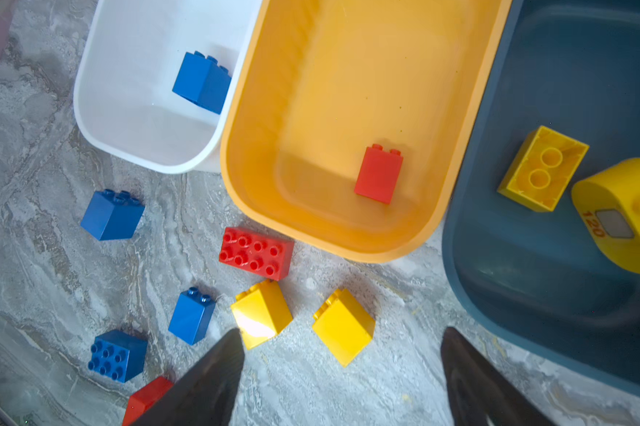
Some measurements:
Which direction, left or right as seen in the image, should the yellow brick @ (x=261, y=311) be nudged to get it farther from the blue lego @ (x=115, y=211)?
A: right B: left
A

Reading this photo right to left, which comes first, the blue lego @ (x=115, y=211) or the yellow brick @ (x=261, y=311)?
A: the blue lego B: the yellow brick
B

